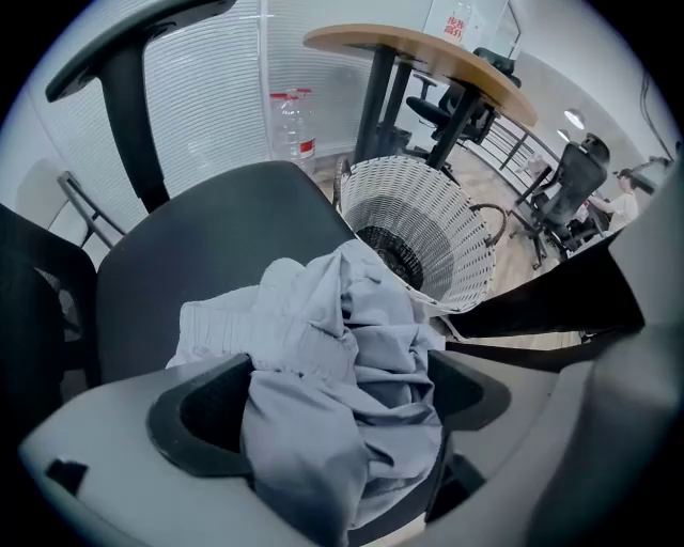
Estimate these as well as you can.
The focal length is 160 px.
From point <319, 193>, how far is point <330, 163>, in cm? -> 108.0 cm
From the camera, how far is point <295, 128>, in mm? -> 648 mm
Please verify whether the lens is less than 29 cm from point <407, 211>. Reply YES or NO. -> NO
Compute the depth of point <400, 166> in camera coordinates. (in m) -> 0.422 m
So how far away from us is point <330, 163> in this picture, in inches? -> 40.8 in
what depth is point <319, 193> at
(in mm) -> 211 mm
